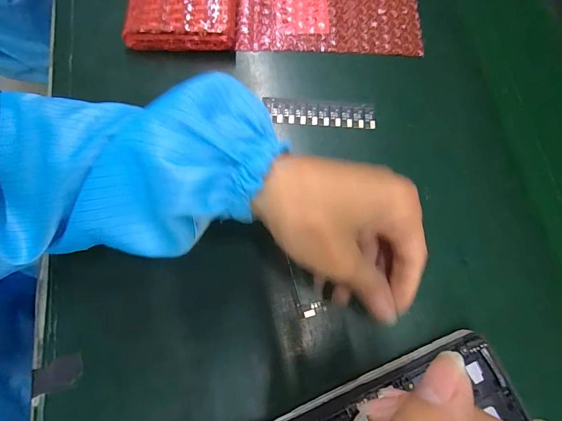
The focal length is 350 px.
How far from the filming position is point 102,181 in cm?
17.4

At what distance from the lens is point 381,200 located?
175 mm

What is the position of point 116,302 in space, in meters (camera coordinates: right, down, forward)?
(-0.119, 0.067, 0.254)

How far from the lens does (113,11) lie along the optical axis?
33.2 cm

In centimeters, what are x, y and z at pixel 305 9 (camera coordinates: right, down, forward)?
(2.3, -18.8, 32.4)

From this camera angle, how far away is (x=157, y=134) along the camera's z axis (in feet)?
0.529

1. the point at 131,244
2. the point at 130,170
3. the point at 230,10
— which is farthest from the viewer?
the point at 230,10

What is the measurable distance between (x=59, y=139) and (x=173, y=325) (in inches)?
5.69

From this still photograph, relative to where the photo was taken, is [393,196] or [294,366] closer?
[393,196]

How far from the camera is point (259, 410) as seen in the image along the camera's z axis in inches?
9.43

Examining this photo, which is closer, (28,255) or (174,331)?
(28,255)

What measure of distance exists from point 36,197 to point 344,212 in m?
0.177

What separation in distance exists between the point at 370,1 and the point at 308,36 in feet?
0.247

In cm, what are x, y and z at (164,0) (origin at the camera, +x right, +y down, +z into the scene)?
(-10.0, -18.2, 29.9)

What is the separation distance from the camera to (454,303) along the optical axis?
0.904 ft

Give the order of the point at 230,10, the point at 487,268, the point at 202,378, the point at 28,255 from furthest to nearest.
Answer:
the point at 230,10 → the point at 487,268 → the point at 202,378 → the point at 28,255

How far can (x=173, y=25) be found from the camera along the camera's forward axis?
0.291m

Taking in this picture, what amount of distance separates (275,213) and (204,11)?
224 millimetres

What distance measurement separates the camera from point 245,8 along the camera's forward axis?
323 mm

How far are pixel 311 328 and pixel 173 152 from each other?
164 millimetres

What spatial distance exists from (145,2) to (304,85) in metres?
0.153

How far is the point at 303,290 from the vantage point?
261mm
